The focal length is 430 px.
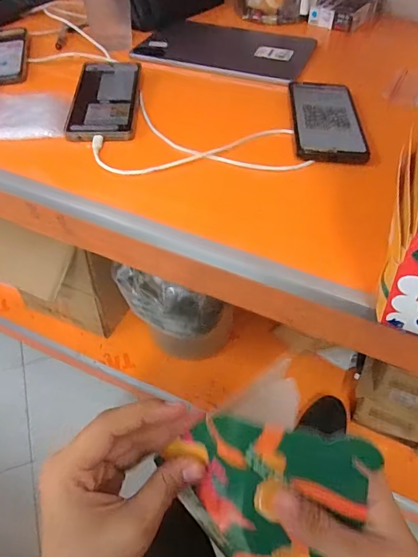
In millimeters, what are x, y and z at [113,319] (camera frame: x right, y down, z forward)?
(-245, 107, 1118)

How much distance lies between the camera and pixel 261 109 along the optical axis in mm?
562

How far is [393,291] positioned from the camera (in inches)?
11.66

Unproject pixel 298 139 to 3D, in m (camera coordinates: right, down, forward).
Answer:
(0.097, -0.151, 0.474)

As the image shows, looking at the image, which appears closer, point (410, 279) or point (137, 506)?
point (137, 506)

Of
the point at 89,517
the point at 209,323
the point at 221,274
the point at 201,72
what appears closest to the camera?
the point at 89,517

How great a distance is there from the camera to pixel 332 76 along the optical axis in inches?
29.55

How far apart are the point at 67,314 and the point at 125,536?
0.978 m

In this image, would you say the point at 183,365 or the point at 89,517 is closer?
the point at 89,517

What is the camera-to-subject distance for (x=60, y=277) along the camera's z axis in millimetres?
888

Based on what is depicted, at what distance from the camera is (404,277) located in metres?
0.283

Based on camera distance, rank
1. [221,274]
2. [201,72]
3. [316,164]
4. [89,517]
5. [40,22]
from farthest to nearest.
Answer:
[40,22]
[201,72]
[316,164]
[221,274]
[89,517]

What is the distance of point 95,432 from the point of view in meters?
0.219

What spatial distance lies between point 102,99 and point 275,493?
48.6cm

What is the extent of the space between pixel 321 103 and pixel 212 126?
134 mm

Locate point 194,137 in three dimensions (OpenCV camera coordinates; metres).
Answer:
(-0.017, -0.170, 0.524)

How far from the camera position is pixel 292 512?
207 mm

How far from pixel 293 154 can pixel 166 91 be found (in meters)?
0.212

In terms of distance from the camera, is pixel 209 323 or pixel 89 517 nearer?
pixel 89 517

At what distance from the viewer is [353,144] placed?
18.07 inches

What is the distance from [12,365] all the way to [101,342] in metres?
0.332

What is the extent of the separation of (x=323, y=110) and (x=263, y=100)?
0.092 meters

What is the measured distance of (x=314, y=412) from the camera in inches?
37.45
